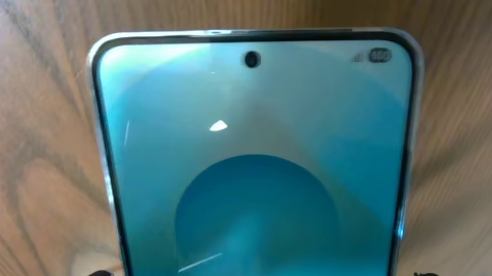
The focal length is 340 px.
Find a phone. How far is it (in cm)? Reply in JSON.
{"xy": [257, 120], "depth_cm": 7.1}
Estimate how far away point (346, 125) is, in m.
0.071
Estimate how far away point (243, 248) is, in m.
0.082
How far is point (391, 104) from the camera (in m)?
0.070
